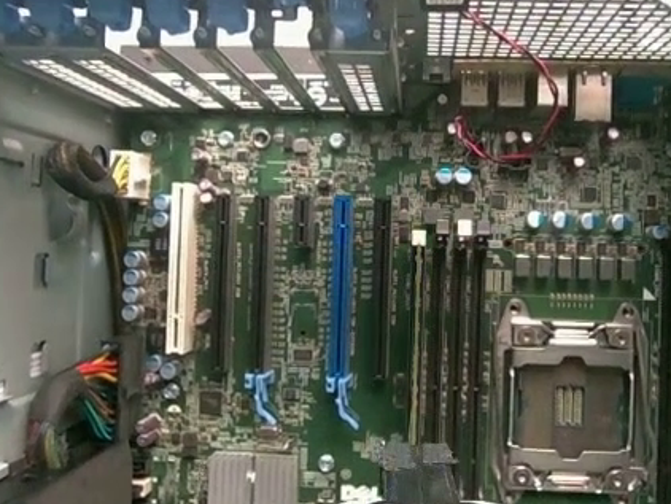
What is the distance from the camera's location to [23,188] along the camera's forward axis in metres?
0.268

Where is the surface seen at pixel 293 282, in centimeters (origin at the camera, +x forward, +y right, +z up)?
(33.0, -2.1, -1.5)

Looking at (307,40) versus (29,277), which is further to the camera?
(29,277)

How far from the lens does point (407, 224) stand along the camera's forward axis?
0.321 m

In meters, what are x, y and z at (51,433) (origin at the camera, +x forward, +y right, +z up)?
(0.272, -0.118, -0.075)

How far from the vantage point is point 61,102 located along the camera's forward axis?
289 millimetres

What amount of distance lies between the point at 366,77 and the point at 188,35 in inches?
2.68

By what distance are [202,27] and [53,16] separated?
0.167 feet

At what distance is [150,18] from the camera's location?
0.216 meters

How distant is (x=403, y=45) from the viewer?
9.58 inches

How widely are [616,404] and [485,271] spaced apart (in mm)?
93

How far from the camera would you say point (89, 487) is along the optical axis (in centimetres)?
27.9

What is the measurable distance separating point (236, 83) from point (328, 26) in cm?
6.9

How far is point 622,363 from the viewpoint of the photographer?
0.982 feet

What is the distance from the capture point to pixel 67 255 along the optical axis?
0.994 ft

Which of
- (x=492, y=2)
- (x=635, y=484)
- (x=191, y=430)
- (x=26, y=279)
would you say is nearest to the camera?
(x=492, y=2)

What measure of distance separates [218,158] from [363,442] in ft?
0.545

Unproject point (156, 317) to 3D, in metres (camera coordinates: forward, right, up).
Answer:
(0.339, -0.094, -0.034)

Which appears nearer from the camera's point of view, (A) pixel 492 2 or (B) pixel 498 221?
(A) pixel 492 2

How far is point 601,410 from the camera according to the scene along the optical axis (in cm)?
30.6

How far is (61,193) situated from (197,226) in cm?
6.8

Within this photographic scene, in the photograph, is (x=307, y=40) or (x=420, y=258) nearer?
(x=307, y=40)

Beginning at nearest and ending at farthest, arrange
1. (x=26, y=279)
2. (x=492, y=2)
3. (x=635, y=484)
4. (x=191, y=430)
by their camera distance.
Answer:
1. (x=492, y=2)
2. (x=26, y=279)
3. (x=635, y=484)
4. (x=191, y=430)
